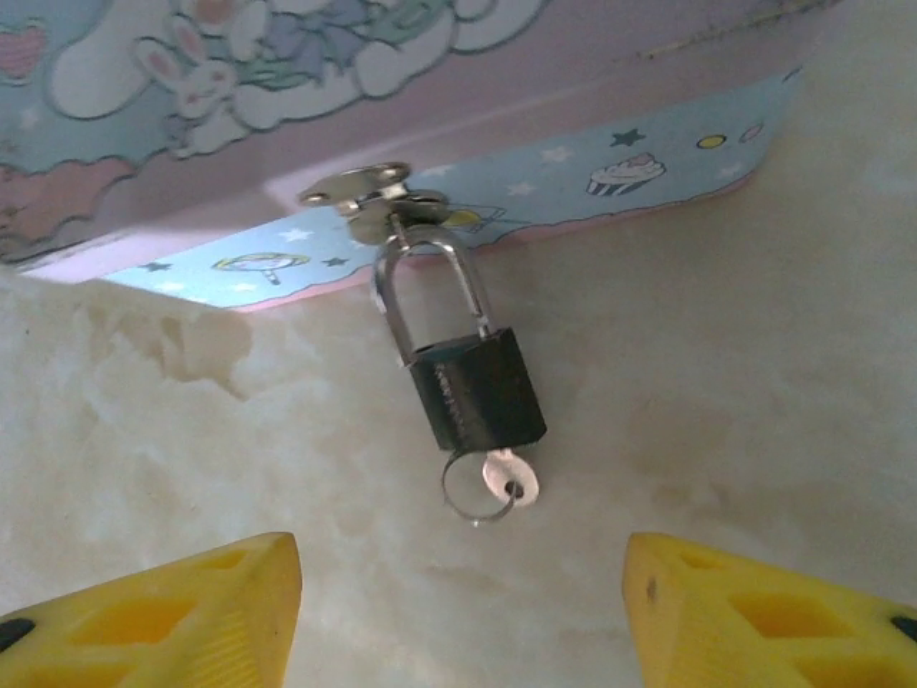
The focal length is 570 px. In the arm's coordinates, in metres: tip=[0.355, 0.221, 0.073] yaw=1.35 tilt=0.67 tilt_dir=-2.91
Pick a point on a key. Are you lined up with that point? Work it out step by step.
Key: pixel (505, 480)
Going straight down, the gripper lands at: (536, 511)
Gap right in the picture ≈ -0.009 m
Gap up in the picture ≈ 0.008 m
Picture right, in the arm's axes = (cos(yaw), sin(yaw)) = (cos(1.35), sin(1.35)) = (0.219, 0.976)
Picture up, in the arm's axes = (-sin(yaw), cos(yaw)) = (-0.976, 0.219)
Move = gap right * picture right + gap up * picture up = -0.009 * (0.219, 0.976) + 0.008 * (-0.976, 0.219) = (-0.010, -0.007) m
New position = tip + move = (0.355, 0.221) + (-0.010, -0.007) = (0.345, 0.214) m
Distance to move = sqrt((-0.010)^2 + (-0.007)^2) = 0.012 m
Lined up (within 0.02 m)? 0.012 < 0.02, so yes
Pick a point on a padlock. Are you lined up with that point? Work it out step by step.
Padlock: pixel (477, 387)
Going straight down, the gripper lands at: (536, 511)
Gap right in the picture ≈ -0.008 m
Gap up in the picture ≈ 0.032 m
Picture right, in the arm's axes = (cos(yaw), sin(yaw)) = (cos(1.35), sin(1.35)) = (0.219, 0.976)
Picture up, in the arm's axes = (-sin(yaw), cos(yaw)) = (-0.976, 0.219)
Move = gap right * picture right + gap up * picture up = -0.008 * (0.219, 0.976) + 0.032 * (-0.976, 0.219) = (-0.033, -0.001) m
New position = tip + move = (0.355, 0.221) + (-0.033, -0.001) = (0.322, 0.220) m
Distance to move = sqrt((-0.033)^2 + (-0.001)^2) = 0.033 m
Lined up (within 0.02 m)? 0.033 >= 0.02, so no
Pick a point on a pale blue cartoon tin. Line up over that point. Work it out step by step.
Pale blue cartoon tin: pixel (430, 86)
Going straight down, the gripper lands at: (536, 511)
Gap right in the picture ≈ -0.001 m
Gap up in the picture ≈ 0.077 m
Picture right, in the arm's axes = (cos(yaw), sin(yaw)) = (cos(1.35), sin(1.35)) = (0.219, 0.976)
Picture up, in the arm's axes = (-sin(yaw), cos(yaw)) = (-0.976, 0.219)
Move = gap right * picture right + gap up * picture up = -0.001 * (0.219, 0.976) + 0.077 * (-0.976, 0.219) = (-0.075, 0.016) m
New position = tip + move = (0.355, 0.221) + (-0.075, 0.016) = (0.280, 0.237) m
Distance to move = sqrt((-0.075)^2 + 0.016^2) = 0.077 m
Lined up before the move (within 0.02 m)? 0.077 >= 0.02, so no
